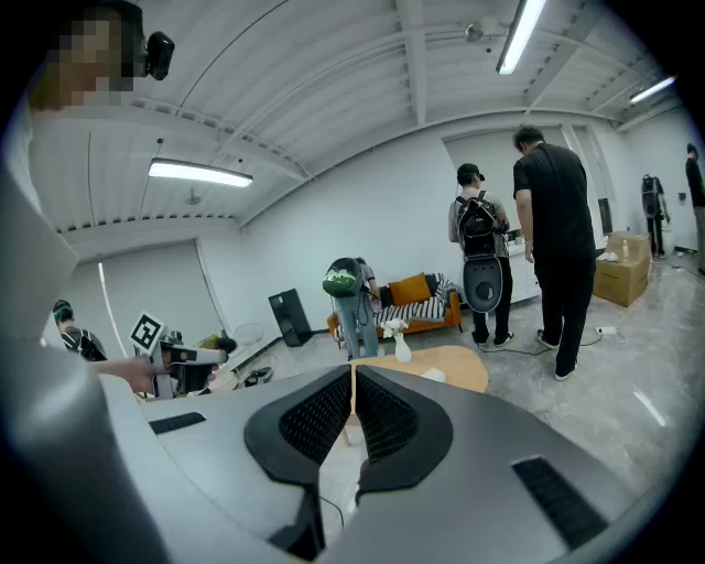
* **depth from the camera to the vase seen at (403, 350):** 1.00 m
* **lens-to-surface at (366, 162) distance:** 2.16 m
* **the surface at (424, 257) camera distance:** 2.23 m
